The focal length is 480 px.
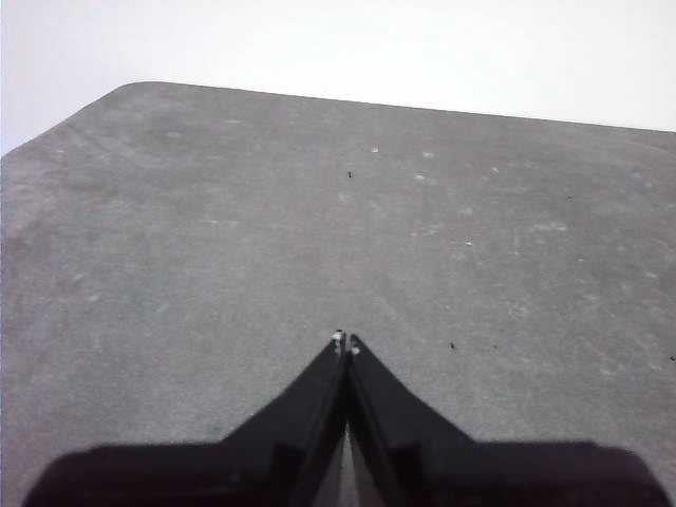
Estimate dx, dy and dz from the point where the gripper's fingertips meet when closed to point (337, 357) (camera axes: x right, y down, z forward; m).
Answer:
(-0.002, -0.002, -0.019)

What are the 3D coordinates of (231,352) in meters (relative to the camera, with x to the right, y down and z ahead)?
(-0.068, 0.058, 0.285)

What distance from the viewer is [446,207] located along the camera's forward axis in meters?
0.47

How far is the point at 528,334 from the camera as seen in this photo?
32.4 centimetres

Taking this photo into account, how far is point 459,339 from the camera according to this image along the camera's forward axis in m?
0.31

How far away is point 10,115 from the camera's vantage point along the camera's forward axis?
750 mm

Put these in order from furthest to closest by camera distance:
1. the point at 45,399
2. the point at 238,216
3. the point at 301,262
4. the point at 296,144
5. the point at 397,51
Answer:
1. the point at 397,51
2. the point at 296,144
3. the point at 238,216
4. the point at 301,262
5. the point at 45,399

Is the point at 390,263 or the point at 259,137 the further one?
the point at 259,137

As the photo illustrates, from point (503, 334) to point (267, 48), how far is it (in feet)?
1.83

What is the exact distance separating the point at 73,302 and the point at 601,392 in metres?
0.33

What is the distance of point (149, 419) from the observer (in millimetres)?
242

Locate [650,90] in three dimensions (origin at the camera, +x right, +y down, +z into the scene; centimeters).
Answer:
(45.5, -24.5, 71.9)

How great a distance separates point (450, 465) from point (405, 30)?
28.19 inches

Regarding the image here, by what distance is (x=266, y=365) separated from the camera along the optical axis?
10.98 inches

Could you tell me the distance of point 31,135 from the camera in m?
0.77

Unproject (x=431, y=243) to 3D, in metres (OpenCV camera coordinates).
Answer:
(0.074, -0.009, 0.411)

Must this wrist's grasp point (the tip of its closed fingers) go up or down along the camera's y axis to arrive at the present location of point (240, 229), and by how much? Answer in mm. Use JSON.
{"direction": "up", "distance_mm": 47}

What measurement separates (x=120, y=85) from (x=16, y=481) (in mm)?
657

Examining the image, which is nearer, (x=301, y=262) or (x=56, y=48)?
(x=301, y=262)

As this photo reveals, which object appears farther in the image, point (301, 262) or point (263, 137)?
point (263, 137)

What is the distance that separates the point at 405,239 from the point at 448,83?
403mm

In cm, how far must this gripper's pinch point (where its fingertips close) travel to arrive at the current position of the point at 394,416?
4.7

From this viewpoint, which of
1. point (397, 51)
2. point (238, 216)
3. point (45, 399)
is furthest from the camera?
point (397, 51)

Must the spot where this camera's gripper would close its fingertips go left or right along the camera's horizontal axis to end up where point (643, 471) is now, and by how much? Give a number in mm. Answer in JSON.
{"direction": "right", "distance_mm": 34}

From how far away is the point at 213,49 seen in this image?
69.6 centimetres

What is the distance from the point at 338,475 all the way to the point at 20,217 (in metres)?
0.38

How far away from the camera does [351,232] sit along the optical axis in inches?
16.28
